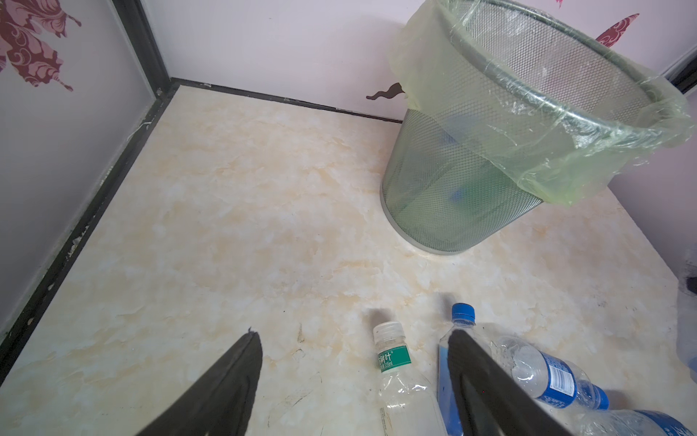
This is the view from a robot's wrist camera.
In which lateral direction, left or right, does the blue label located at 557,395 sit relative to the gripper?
Going by the photo, right.
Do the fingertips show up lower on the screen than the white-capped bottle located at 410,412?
No.
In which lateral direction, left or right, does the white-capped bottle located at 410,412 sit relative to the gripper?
Going by the photo, right.
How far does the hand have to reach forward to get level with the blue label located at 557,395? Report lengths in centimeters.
Approx. 10.9 centimeters.
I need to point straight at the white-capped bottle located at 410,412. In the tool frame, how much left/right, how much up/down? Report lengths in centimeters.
Move the gripper 6.8 centimeters to the right and 23.3 centimeters down.
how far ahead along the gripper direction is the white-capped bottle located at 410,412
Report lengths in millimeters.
Approx. 89 millimeters.
